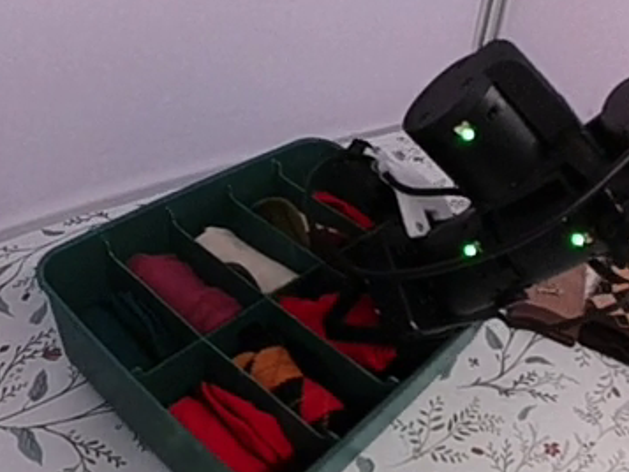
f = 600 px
what is distance of point [525, 171] to the camera Answer: 27.3 cm.
what is distance of point [561, 106] to the camera Answer: 25.9 cm.
what is distance of point [281, 111] to the camera Answer: 75.3 cm.
